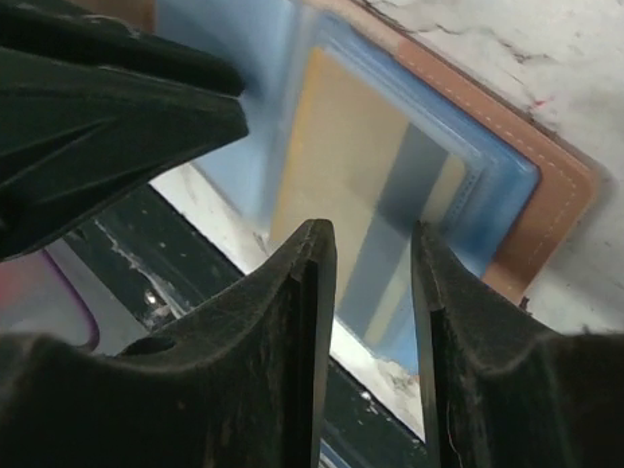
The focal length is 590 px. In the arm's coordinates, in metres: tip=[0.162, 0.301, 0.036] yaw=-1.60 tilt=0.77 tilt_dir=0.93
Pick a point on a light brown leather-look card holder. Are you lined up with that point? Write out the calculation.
Light brown leather-look card holder: at (565, 194)
Spot straight below the gripper: (414, 202)
Gap right in the picture ≈ 0.041 m
Gap up in the picture ≈ 0.014 m
Picture right, in the arm's axes = (cos(yaw), sin(yaw)) = (cos(-1.60), sin(-1.60)) = (-0.029, -1.000)
Picture up, in the arm's axes = (-sin(yaw), cos(yaw)) = (1.000, -0.029)
Move = gap right × picture right + gap up × picture up = 0.041 × (-0.029, -1.000) + 0.014 × (1.000, -0.029) = (0.013, -0.041) m
New position = tip + move = (0.162, 0.301) + (0.013, -0.041) = (0.175, 0.260) m
Distance to move = √(0.013² + (-0.041)²) = 0.043 m
Lined up (within 0.02 m)? 0.043 ≥ 0.02, so no
